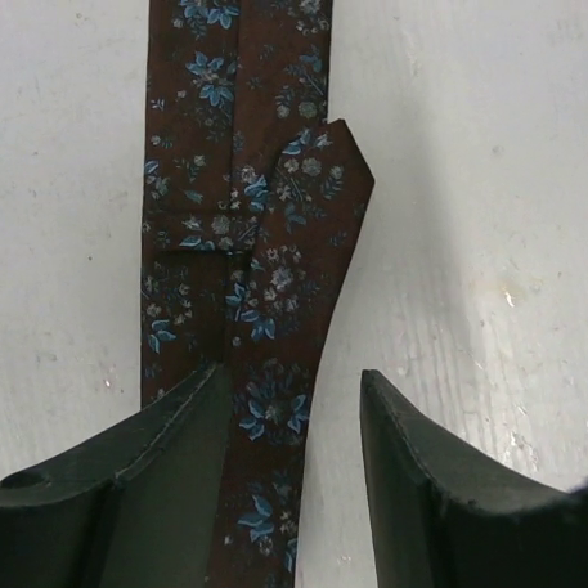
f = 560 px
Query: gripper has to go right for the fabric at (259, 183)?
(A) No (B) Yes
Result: (A) No
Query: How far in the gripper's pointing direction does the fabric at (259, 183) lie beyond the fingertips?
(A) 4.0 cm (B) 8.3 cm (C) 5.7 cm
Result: (B) 8.3 cm
